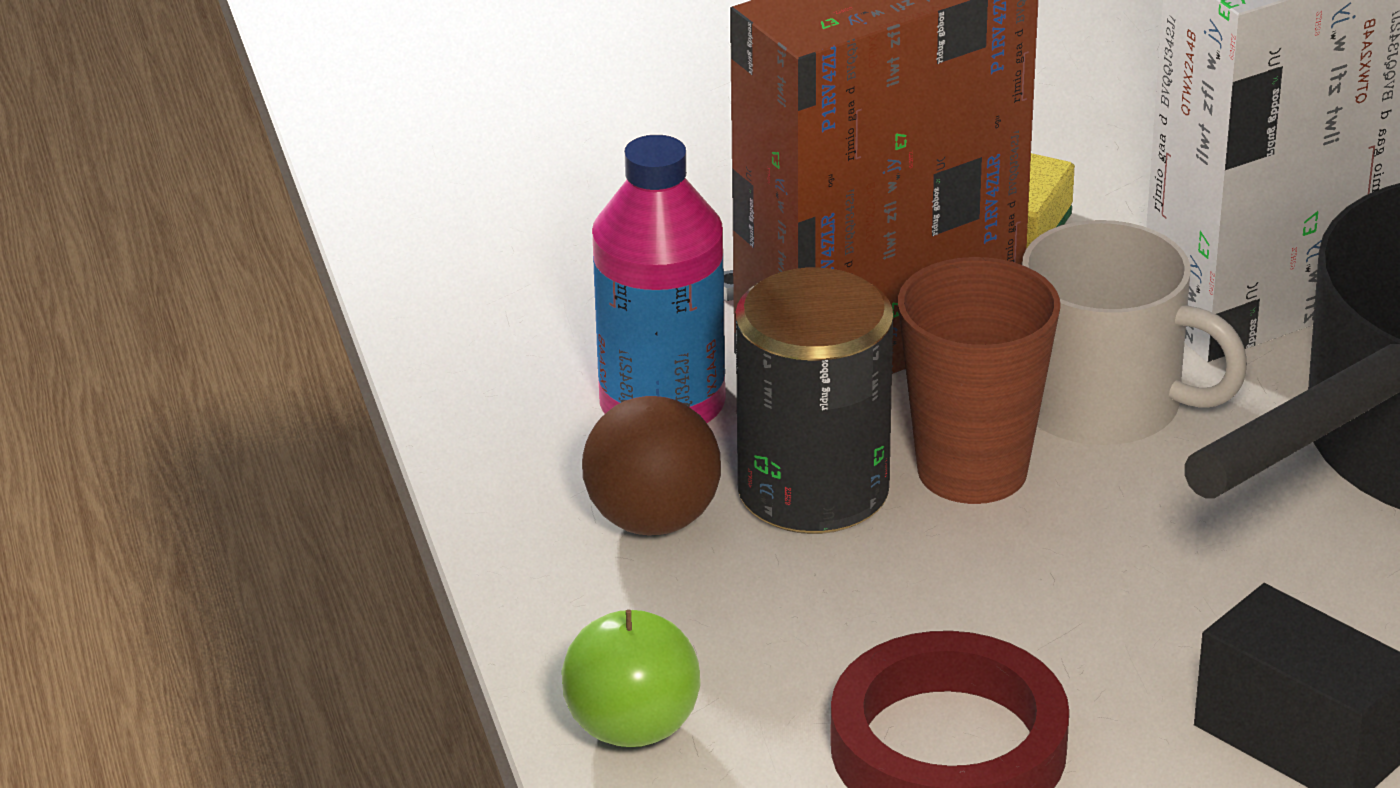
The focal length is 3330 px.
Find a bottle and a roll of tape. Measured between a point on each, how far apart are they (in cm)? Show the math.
Bottle: at (659, 285), depth ≈ 161.7 cm
Roll of tape: at (948, 672), depth ≈ 150.2 cm
Gap in the image plane ≈ 22.1 cm
Depth gap = 161.7 − 150.2 = 11.5 cm
Straight-line distance = √(gap in the image plane² + depth gap²) = √(22.1² + 11.5²) = 24.9 cm
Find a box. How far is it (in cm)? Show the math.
Location: (879, 137)
Opposite edges: (732, 187), (1029, 187)
Size in the image = 1029 − 732 = 297 px
Real size ≈ 15.4 cm
Distance from the camera = focal length × real size ÷ size in the image = 3330 × 15.4 ÷ 297 = 172.7 cm
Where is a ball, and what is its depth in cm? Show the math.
Location: (651, 465)
Opposite edges: (582, 465), (720, 465)
Size in the image = 720 − 582 = 138 px
Real size ≈ 6.5 cm
Distance from the camera = focal length × real size ÷ size in the image = 3330 × 6.5 ÷ 138 = 156.8 cm
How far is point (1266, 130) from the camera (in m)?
1.644
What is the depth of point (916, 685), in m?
1.503
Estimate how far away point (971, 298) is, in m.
1.622
